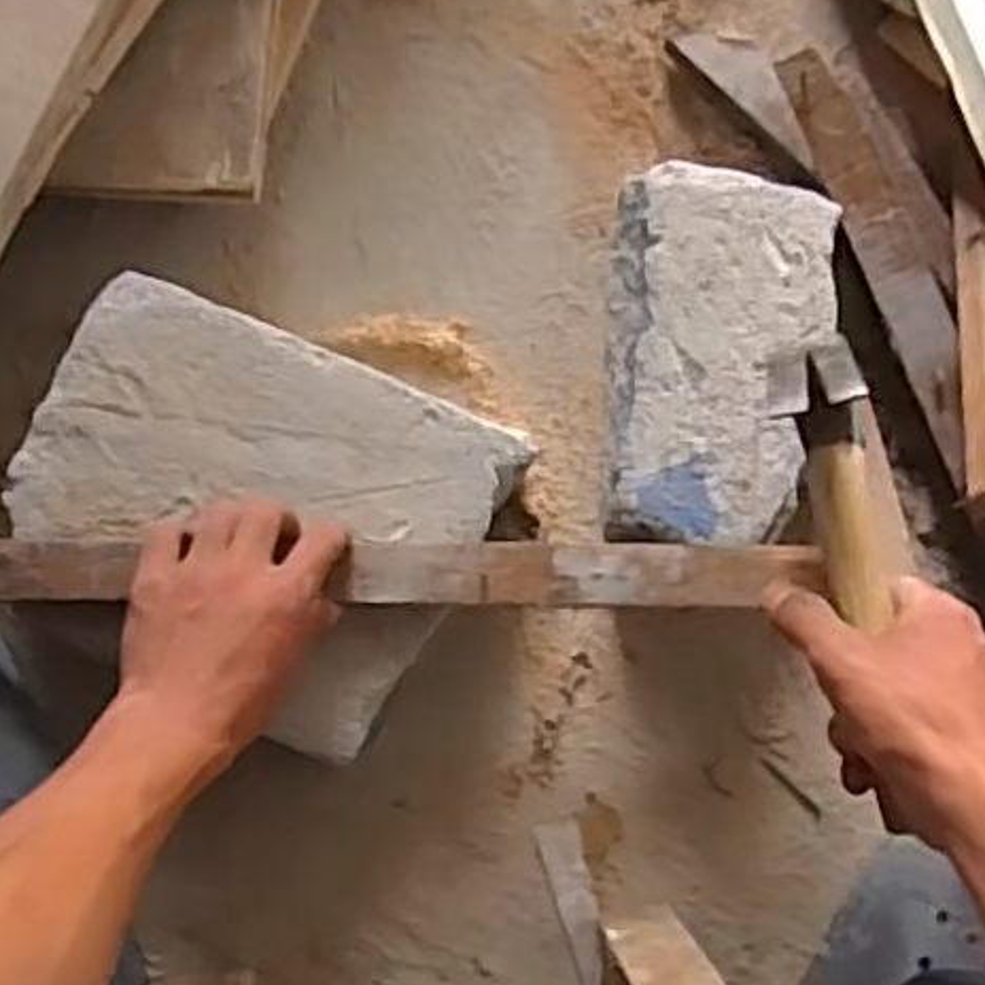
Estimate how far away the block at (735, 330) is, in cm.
71.8
